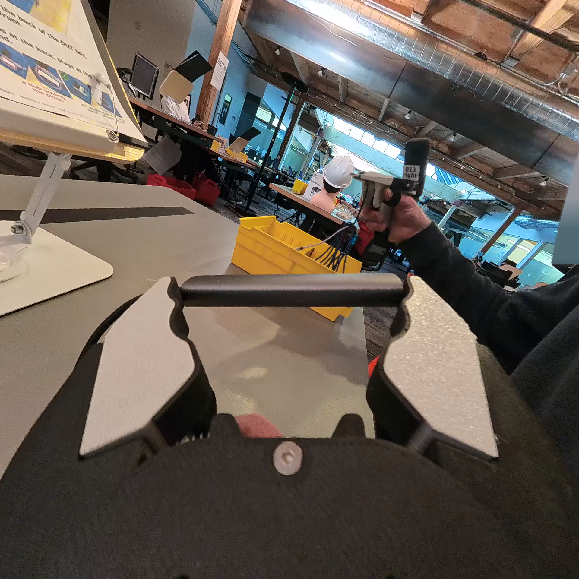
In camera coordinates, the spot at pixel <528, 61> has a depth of 293 cm.
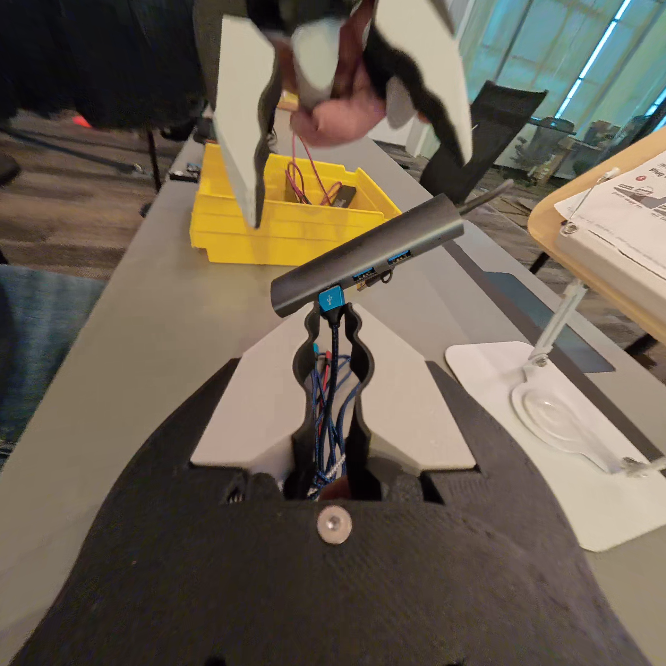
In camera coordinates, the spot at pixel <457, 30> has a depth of 371 cm.
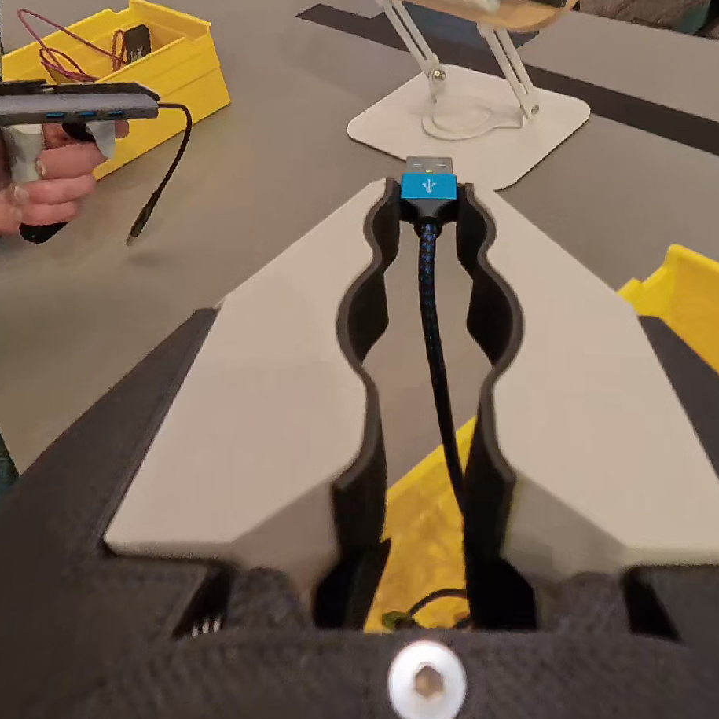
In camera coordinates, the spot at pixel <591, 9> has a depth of 203 cm.
